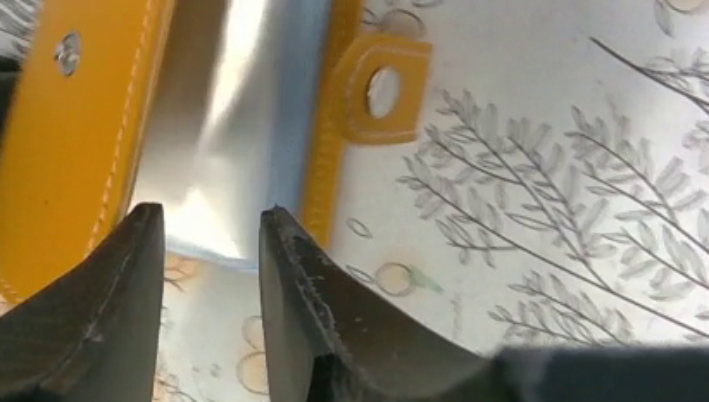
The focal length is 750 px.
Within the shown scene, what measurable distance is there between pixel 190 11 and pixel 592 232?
0.10 meters

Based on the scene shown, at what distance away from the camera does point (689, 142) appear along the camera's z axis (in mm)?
170

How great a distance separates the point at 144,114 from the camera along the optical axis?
131mm

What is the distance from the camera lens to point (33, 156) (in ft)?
0.49

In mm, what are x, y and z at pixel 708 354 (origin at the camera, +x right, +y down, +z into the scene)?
(16, 7, 39)

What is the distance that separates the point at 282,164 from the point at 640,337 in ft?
0.28

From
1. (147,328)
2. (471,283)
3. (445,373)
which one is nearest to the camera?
(445,373)

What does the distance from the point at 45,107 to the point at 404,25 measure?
0.08 meters

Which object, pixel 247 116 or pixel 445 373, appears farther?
pixel 247 116

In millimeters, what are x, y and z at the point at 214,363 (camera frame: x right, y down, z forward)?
(-37, 42, 194)

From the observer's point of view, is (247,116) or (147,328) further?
(247,116)

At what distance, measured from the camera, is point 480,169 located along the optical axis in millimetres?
177

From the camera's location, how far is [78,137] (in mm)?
138

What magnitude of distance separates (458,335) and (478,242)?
22mm

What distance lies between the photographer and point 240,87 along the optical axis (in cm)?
15.4

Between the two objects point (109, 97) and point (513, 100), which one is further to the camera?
point (513, 100)

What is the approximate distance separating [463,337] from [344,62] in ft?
0.23

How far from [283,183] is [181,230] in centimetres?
2.5

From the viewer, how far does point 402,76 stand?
16.8cm

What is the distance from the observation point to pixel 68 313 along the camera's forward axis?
0.286 ft

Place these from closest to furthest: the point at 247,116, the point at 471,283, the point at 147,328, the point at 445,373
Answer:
the point at 445,373, the point at 147,328, the point at 247,116, the point at 471,283

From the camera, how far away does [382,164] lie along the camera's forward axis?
0.594ft

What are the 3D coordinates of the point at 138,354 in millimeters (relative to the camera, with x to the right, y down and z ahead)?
(-31, 22, 105)
